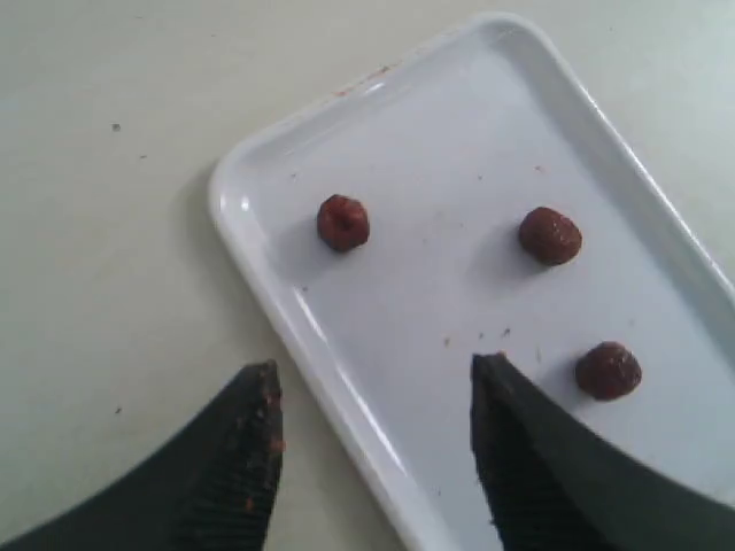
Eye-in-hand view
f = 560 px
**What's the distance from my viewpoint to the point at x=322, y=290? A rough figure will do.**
Approximately 27 cm.

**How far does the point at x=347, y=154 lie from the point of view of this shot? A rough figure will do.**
Looks like 29 cm.

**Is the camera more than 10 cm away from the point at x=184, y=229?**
Yes.

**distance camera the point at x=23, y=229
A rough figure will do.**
Roughly 26 cm.

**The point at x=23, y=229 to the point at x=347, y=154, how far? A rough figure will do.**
They're about 16 cm apart.

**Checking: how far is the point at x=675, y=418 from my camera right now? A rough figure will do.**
About 27 cm.

